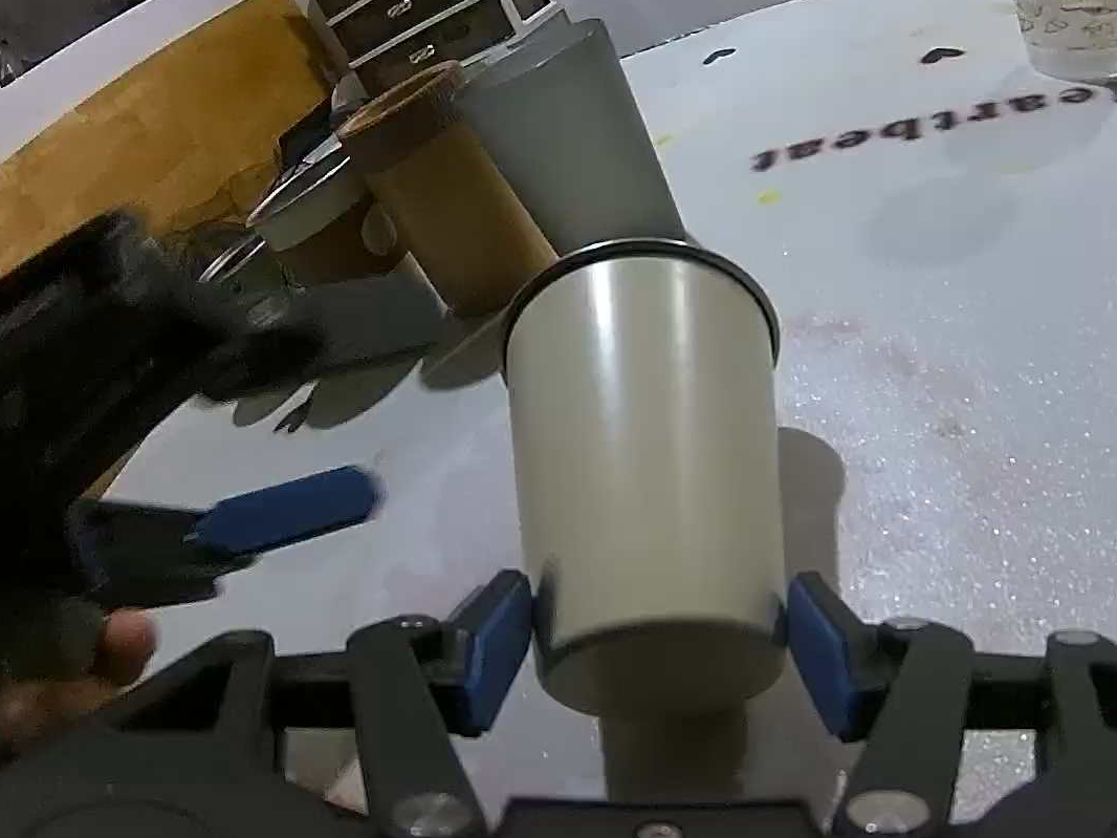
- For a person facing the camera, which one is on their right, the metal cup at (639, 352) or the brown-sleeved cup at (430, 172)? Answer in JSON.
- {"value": "the brown-sleeved cup"}
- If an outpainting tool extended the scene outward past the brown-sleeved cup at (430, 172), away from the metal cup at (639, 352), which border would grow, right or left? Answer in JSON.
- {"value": "left"}
